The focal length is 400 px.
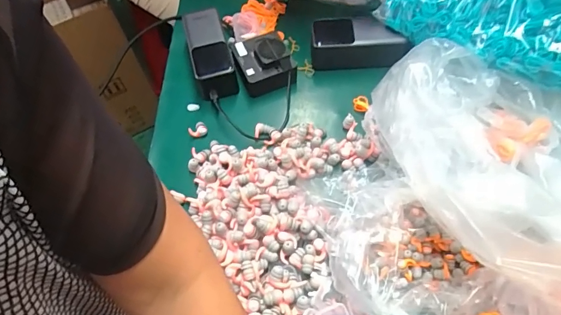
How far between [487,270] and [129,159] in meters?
0.323

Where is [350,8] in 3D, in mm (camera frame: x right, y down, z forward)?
(103, -221, 587)

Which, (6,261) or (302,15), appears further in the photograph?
(302,15)

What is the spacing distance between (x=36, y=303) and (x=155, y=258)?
73mm

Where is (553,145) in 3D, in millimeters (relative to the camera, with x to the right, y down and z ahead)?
(297, -13, 431)

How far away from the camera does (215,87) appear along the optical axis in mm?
537

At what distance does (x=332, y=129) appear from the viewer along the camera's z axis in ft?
1.721

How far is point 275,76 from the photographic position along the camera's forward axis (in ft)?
1.741

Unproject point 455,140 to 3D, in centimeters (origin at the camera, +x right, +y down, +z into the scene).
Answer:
(16.7, -1.6, 37.9)

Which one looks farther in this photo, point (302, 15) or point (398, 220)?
point (302, 15)

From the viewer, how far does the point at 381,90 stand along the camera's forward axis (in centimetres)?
43.3

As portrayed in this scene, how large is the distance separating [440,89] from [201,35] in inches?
12.89

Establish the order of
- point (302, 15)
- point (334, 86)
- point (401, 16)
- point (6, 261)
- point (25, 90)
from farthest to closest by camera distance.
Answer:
point (302, 15) > point (334, 86) > point (401, 16) > point (6, 261) > point (25, 90)

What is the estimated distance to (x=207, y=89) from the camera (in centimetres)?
54.4

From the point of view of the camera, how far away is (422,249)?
0.412 meters

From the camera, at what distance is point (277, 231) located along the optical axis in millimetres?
420

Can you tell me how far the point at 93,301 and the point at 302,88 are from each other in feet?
1.216

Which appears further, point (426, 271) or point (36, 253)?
point (426, 271)

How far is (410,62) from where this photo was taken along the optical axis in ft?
1.338

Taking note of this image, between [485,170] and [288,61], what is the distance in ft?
0.923

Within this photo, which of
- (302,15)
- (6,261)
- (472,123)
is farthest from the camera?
(302,15)

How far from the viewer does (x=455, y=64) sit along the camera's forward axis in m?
0.465

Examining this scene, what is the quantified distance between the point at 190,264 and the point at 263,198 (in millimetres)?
168
